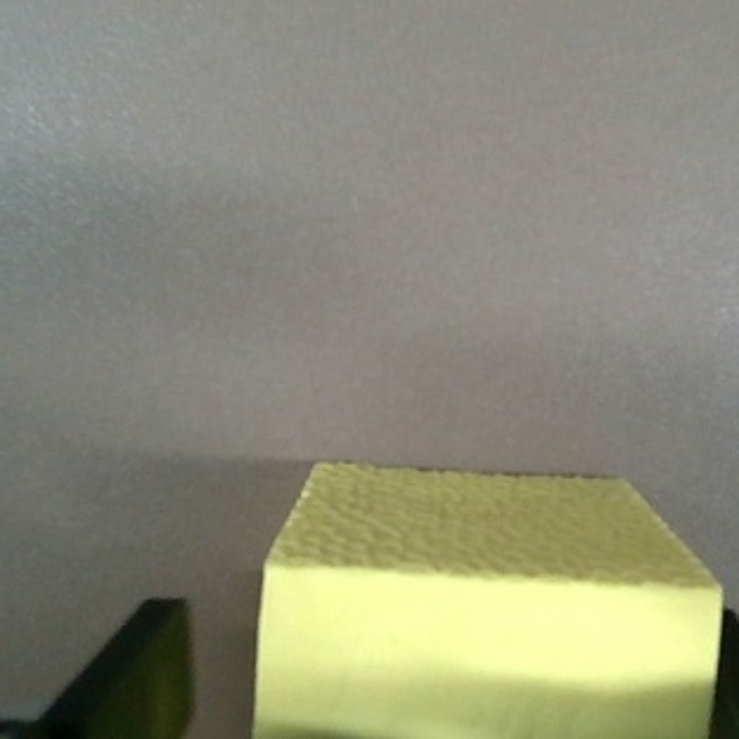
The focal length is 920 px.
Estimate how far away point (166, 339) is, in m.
0.170
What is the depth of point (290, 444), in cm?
17.3
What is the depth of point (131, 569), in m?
0.171
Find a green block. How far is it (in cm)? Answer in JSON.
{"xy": [486, 647], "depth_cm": 11.6}
